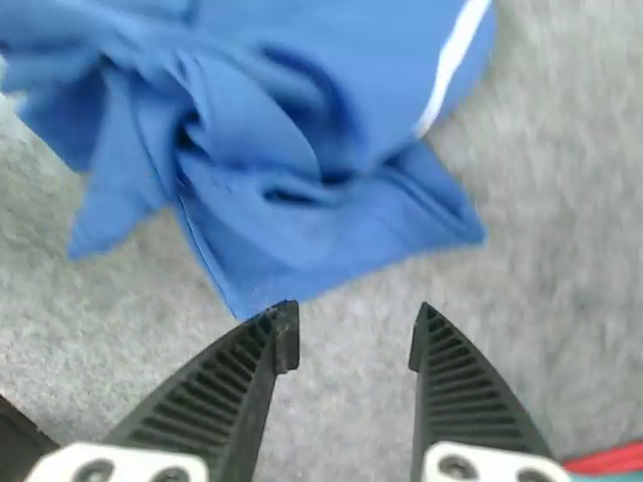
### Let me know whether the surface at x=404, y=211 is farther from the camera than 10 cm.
Yes

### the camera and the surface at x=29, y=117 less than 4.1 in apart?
No

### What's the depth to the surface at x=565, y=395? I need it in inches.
It's about 10.4 in away.

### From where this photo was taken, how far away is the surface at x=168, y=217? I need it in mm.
Around 221 mm.

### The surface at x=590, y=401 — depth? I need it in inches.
Estimated at 10.4 in.

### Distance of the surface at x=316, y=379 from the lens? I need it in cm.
About 25.4 cm from the camera.

